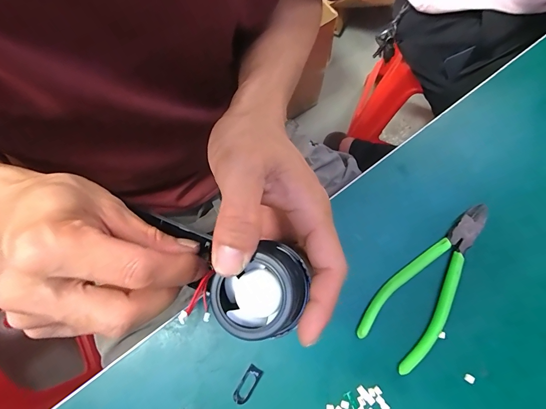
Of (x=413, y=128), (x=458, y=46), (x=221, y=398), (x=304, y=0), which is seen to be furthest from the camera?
(x=413, y=128)

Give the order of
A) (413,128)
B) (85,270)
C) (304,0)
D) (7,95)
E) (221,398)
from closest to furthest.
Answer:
(85,270) → (7,95) → (221,398) → (304,0) → (413,128)

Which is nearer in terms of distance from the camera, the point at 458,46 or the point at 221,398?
the point at 221,398

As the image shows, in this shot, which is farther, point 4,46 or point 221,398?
point 221,398

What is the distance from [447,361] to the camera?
253 millimetres

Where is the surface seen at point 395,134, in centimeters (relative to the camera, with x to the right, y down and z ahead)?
(42.0, -23.9, 107.5)

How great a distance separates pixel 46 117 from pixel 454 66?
57.9 centimetres

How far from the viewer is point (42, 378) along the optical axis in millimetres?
883

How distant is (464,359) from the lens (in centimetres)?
25.3

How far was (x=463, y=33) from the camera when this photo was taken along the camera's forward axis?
0.51 m

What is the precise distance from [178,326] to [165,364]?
1.19 inches

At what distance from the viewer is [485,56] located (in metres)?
0.49

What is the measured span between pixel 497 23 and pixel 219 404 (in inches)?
24.10

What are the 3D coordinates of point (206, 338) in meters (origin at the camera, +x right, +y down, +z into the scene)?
(-0.054, 0.109, 0.260)

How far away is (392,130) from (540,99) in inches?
29.90

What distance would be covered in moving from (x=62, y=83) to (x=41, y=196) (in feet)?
0.27

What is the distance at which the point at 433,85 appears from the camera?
582 mm

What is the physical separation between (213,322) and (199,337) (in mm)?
15

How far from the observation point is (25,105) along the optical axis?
219 millimetres

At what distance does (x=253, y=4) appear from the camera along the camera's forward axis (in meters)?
0.24

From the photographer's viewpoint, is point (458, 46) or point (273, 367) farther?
point (458, 46)

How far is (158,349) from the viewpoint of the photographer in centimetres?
25.9

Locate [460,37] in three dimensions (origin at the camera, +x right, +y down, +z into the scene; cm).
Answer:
(30.8, -27.5, 51.5)
